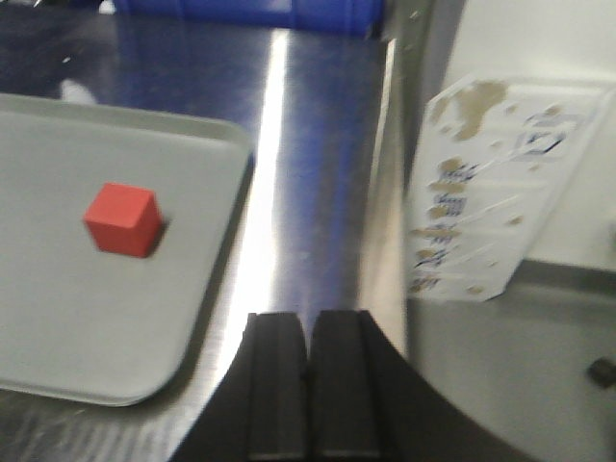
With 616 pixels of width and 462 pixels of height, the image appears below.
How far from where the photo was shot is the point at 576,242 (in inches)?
41.04

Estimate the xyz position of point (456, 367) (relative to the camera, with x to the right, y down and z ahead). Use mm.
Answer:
(311, 317, 1001)

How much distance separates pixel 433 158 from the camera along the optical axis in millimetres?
878

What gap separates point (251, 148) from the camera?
38.8 cm

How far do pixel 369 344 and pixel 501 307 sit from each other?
1099 mm

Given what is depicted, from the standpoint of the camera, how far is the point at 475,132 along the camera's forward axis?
0.84m

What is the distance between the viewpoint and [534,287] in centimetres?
112.7

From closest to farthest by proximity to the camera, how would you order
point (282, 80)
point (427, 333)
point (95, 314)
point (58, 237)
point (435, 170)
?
point (95, 314), point (58, 237), point (282, 80), point (435, 170), point (427, 333)

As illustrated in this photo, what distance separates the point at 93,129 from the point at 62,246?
0.12 m

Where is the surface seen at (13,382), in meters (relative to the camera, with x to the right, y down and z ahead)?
(-0.162, 0.092, 0.265)

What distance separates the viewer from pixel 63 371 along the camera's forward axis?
27.4 cm

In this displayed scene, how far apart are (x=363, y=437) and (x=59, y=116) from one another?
424 mm

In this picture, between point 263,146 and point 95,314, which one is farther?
point 263,146

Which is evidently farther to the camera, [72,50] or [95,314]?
[72,50]

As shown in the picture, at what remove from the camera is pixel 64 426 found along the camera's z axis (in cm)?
26.5

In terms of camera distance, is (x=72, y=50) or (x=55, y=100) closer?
(x=55, y=100)

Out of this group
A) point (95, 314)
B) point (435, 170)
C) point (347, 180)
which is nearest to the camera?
point (95, 314)

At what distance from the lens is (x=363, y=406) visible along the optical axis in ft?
0.27

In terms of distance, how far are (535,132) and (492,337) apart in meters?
0.46

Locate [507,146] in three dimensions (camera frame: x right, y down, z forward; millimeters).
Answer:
(358, -124, 859)

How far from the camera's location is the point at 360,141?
41.8 centimetres

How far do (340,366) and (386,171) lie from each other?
0.31 meters

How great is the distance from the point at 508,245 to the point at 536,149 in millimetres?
244
